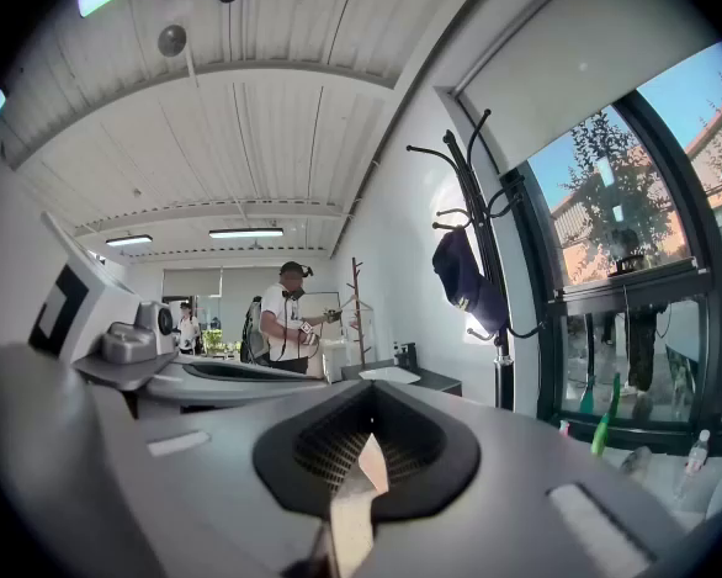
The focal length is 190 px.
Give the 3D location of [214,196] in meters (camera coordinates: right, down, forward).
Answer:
(-1.944, -1.221, 1.988)

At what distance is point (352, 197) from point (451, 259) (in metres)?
2.05

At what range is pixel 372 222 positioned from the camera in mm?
1886

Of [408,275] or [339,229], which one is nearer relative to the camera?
[408,275]

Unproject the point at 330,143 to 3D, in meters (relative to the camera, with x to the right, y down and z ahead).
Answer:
(-0.311, -1.419, 1.550)

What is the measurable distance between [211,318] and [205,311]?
0.23m

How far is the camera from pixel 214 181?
5.723 feet

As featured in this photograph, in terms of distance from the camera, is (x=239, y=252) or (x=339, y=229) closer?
(x=339, y=229)

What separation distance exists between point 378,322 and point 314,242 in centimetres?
262.9

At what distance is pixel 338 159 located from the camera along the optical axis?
5.773ft

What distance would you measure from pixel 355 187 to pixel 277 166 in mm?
902

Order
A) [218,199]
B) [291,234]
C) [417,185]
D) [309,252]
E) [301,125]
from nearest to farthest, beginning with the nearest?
[417,185]
[301,125]
[218,199]
[291,234]
[309,252]

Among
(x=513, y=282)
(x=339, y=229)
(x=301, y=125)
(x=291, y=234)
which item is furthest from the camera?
(x=291, y=234)

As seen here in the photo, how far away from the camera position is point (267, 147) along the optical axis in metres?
1.48

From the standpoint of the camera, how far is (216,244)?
3.29 m

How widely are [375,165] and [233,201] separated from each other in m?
1.92

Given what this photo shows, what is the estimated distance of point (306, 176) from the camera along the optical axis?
6.474 ft

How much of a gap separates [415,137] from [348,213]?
4.980 feet

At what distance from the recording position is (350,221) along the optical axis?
2.78m

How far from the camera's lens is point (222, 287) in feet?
11.96

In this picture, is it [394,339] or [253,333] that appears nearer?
[253,333]

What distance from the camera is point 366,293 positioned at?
83.67 inches

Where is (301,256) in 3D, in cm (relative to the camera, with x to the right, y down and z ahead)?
(-131.8, -70.5, 399.2)
